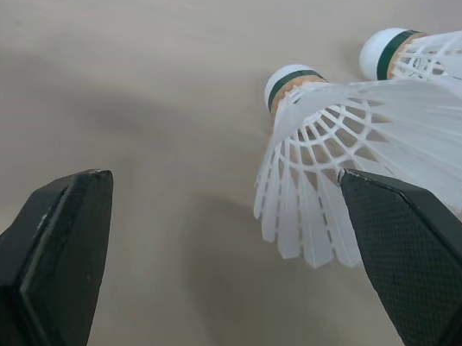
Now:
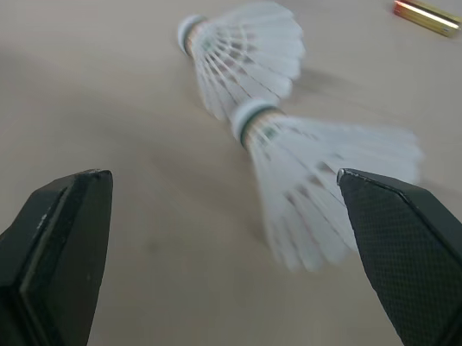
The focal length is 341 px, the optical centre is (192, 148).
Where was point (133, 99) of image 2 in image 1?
[327, 158]
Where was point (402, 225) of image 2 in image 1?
on the gripper
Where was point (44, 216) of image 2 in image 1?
on the gripper
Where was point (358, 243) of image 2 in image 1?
on the gripper
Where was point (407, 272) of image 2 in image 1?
on the gripper
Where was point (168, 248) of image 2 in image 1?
out of view
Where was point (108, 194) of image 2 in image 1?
on the gripper
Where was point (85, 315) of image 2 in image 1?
on the gripper
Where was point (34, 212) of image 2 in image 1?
on the gripper
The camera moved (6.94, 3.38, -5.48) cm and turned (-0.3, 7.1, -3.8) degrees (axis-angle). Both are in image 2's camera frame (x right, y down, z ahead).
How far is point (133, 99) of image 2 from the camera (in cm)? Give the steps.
Match in image 1: (327, 158)
Lens distortion: small
With the camera's turn undone = (327, 158) rotated by (0.3, -7.1, 3.8) degrees = (279, 163)
Disparity in x = 279 - 133 = 146 px
Pixels from centre = 279 - 192 = 87 px
Depth = (focal length * move right - pixels from centre * move ahead) / disparity = (341 * 6.94 - 87 * (-5.48)) / 146 = (2366.54 - (-476.76)) / 146 = 2843.3 / 146 = 19.5 cm
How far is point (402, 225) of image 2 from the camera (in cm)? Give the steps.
Match in image 1: it moves with the camera, so can't triangulate
Depth by eye ~ 7.2 cm
